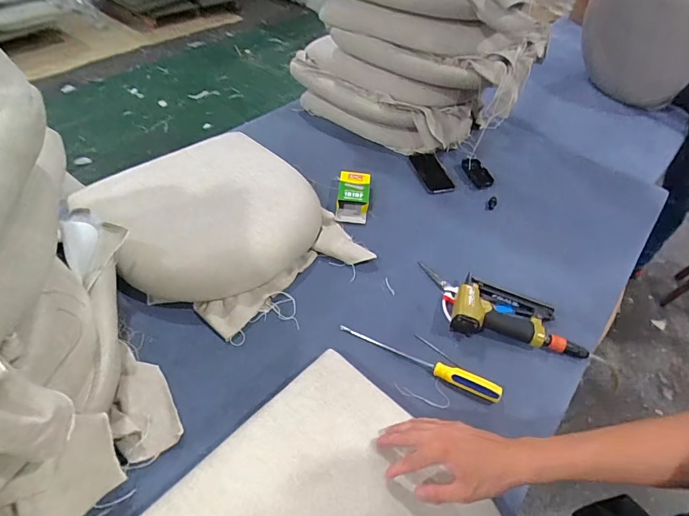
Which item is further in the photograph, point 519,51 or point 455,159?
point 455,159

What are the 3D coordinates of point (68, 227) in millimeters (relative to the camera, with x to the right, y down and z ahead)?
(-451, -49, 653)

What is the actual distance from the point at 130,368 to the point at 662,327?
1.990 meters

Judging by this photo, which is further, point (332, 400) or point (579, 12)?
point (579, 12)

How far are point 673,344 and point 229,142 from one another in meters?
1.887

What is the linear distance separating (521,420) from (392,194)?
1.947ft

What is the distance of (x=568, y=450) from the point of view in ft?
1.388

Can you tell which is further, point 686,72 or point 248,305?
point 686,72

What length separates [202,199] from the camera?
2.838 feet

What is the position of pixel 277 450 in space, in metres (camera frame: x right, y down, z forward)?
(-0.091, 0.261, 0.541)

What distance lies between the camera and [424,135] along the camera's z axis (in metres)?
1.107

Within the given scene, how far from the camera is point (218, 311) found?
74.7 centimetres

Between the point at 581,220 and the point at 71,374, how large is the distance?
116.3 cm

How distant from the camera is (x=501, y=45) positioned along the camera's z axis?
89.0 centimetres

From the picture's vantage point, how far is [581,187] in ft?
3.614

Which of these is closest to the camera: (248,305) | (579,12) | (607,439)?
(607,439)

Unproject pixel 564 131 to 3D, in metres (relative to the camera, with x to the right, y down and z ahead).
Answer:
(0.746, -0.428, 1.359)

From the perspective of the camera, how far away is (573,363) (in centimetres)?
72.4

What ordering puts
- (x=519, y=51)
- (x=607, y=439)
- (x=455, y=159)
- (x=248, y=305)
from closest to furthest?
(x=607, y=439) < (x=248, y=305) < (x=519, y=51) < (x=455, y=159)

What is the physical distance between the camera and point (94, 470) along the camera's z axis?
504 millimetres

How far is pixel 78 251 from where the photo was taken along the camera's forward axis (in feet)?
2.105

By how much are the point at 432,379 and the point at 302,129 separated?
0.851 metres

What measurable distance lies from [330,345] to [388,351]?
0.106m
